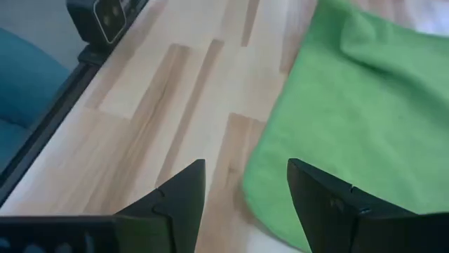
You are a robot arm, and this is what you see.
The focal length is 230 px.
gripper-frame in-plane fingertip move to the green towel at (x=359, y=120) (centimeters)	13.6 right / 2.4 down
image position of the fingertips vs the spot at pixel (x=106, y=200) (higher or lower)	higher
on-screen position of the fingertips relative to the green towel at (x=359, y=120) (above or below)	below
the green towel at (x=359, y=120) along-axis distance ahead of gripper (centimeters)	13.9
